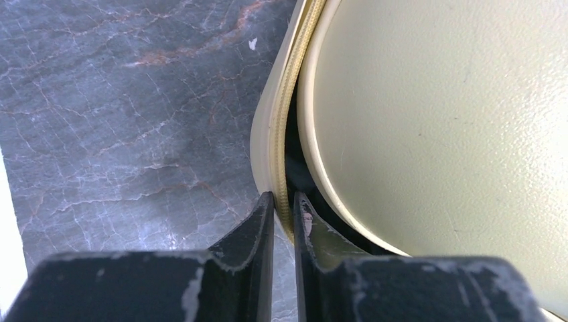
In this picture, how far from the camera is the spot at [414, 143]?
Answer: 150 millimetres
Which would the camera see as farther away: the spot at [471, 206] or the spot at [173, 192]?
Answer: the spot at [173, 192]
how far away is the spot at [47, 170] from the camera in this shot
Answer: 206 millimetres
Which one is more in the foreground, the spot at [454, 148] or the spot at [185, 51]?
Answer: the spot at [454, 148]
The spot at [255, 253]: more than 44 millimetres from the lens or not?
Answer: yep
Estimate the distance that separates the spot at [454, 148] and the spot at [185, 51].
Answer: 203 millimetres
how far between the spot at [173, 192] and the spot at [47, 170]
Answer: 87 millimetres
